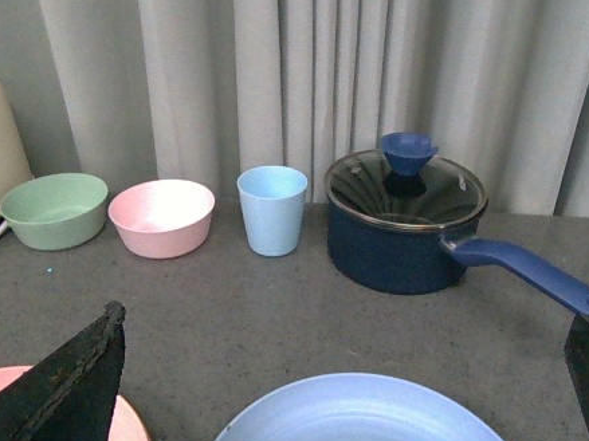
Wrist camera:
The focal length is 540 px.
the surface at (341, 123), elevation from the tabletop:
119 mm.
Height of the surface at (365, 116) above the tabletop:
128 mm.
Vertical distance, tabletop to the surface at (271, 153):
74 mm.
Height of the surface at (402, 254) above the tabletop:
54 mm.
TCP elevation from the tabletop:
278 mm.
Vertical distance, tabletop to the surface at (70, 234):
20 mm.
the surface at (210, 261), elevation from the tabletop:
0 mm.
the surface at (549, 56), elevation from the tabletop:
203 mm.
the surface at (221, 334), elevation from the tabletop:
0 mm.
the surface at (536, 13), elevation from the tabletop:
246 mm.
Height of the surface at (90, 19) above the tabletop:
228 mm.
